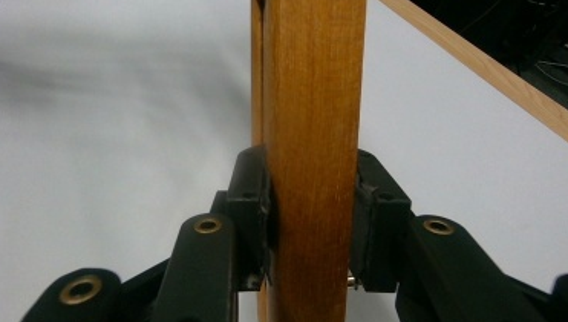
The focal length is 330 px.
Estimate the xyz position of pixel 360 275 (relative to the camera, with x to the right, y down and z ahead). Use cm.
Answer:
(1.9, 2.8, 8.3)

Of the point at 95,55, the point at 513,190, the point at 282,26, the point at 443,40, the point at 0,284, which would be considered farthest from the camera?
the point at 443,40

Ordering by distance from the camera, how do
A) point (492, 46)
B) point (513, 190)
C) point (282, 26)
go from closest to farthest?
point (282, 26)
point (513, 190)
point (492, 46)

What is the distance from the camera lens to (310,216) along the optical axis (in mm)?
81

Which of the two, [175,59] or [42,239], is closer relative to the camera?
[42,239]

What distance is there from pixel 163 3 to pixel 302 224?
1.419ft

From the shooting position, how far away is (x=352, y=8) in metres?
0.071

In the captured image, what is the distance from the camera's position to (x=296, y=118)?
7.6cm

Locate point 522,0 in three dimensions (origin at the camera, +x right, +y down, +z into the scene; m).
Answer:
(0.896, -0.602, 1.277)

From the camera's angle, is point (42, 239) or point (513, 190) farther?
point (513, 190)

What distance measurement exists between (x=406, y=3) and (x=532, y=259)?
43.3 centimetres

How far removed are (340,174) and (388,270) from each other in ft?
0.083

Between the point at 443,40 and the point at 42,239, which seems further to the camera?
the point at 443,40

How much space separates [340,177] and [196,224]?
3.5cm

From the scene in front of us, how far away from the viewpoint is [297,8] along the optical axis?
7.0cm

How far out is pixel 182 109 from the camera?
29.9 cm

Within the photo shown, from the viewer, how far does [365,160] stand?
96 millimetres

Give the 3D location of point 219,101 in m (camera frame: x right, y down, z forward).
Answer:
(-0.061, -0.056, 0.311)

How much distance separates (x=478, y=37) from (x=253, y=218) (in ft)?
5.416

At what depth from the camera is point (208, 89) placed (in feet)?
1.055

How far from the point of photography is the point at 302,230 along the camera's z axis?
0.269 ft

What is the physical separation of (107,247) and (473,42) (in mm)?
1625

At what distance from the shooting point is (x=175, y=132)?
0.916ft
